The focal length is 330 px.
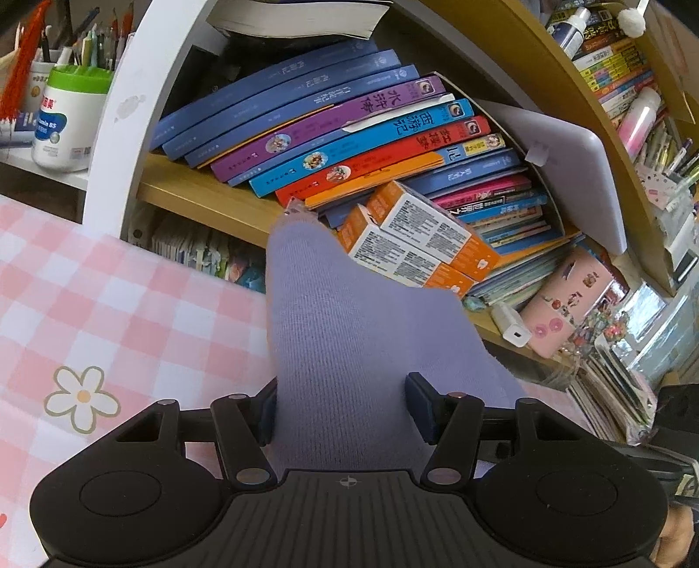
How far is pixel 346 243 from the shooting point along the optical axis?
29.9 cm

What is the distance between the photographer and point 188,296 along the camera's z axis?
204 mm

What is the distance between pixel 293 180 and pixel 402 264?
0.130 m

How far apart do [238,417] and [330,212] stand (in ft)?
0.857

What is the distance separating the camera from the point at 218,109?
0.238 metres

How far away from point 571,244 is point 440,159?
269 mm

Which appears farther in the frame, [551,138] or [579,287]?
[579,287]

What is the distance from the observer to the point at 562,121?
0.219 metres

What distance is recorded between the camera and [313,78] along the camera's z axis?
0.240 meters

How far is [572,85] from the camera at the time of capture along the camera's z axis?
0.207m

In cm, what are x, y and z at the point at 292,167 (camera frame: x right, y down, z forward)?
(-5.4, -12.6, 28.3)

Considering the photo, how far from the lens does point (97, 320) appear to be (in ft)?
0.477

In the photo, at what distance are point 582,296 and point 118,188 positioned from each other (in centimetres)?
52.8

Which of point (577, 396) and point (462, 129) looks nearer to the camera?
point (462, 129)

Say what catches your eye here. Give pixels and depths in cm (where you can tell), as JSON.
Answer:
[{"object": "pink checked cloth", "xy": [131, 315], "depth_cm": 16.4}, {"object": "lilac knit", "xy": [350, 350]}]

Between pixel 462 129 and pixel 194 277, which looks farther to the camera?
pixel 462 129

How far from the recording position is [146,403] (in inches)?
5.21

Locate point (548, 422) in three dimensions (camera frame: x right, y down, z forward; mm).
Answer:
(60, 36, 80)
